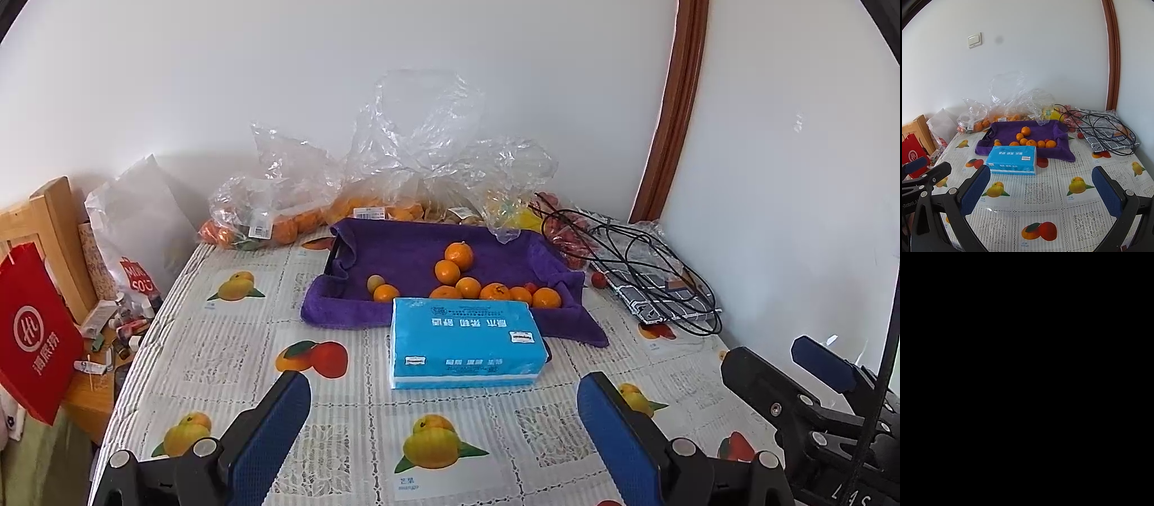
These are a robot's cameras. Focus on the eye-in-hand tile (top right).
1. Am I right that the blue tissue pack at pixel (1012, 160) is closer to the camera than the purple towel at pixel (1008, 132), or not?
yes
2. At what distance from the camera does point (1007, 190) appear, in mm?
Depth: 312 millimeters.
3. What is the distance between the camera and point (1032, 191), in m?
Estimated at 0.301 meters.
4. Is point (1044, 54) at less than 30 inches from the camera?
yes
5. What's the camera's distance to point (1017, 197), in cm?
It's roughly 28.6 centimeters from the lens.
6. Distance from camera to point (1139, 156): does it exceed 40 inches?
no
